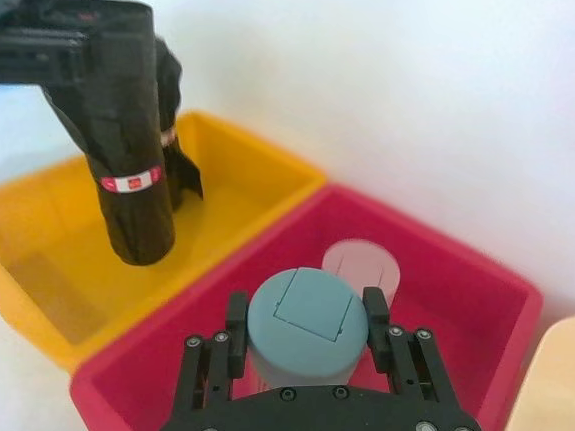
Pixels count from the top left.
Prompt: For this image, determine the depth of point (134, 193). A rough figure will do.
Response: 0.23 metres

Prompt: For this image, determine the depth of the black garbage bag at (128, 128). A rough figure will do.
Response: 0.20 metres

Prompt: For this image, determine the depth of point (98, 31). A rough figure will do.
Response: 0.17 metres

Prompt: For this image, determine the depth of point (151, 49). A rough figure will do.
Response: 0.19 metres

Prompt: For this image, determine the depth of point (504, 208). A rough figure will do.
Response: 0.26 metres

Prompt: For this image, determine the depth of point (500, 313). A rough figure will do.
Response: 0.28 metres

